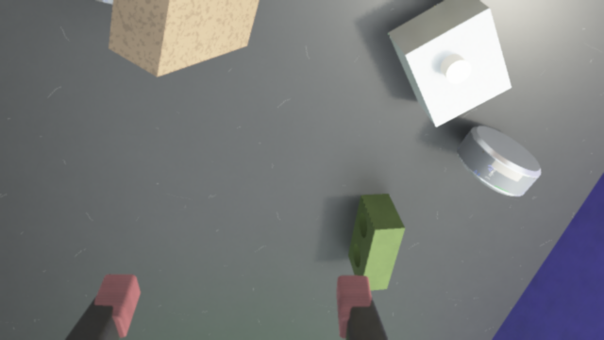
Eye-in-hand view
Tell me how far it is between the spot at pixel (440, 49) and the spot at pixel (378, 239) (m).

0.226m.

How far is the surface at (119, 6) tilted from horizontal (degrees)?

39 deg.

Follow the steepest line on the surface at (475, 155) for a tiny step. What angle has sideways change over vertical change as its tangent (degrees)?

14 deg.

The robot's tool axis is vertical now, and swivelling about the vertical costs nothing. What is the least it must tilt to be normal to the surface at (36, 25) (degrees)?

0 deg.

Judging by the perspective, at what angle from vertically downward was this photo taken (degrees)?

40 deg.

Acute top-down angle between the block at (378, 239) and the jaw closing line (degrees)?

86 deg.

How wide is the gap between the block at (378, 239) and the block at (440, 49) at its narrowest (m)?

0.128m.

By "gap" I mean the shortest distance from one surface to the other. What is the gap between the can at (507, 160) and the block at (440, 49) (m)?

0.048m.

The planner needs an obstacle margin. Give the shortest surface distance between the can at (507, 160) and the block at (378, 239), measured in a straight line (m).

0.092m.

